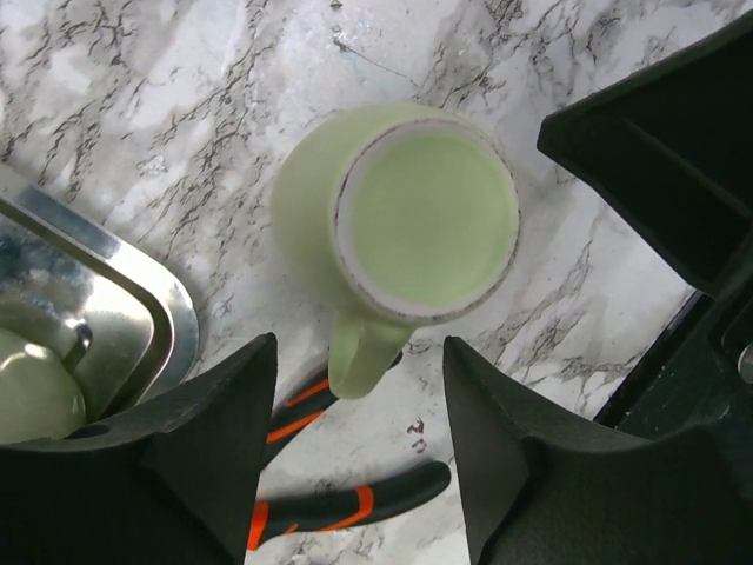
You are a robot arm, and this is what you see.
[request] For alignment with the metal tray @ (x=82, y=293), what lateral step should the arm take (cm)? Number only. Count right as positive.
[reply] -12.2
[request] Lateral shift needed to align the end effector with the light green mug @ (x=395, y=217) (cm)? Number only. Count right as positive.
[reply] 1.1
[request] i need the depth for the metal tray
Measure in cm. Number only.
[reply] 19.8
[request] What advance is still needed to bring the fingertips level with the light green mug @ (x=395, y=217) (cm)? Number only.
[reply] 0.9
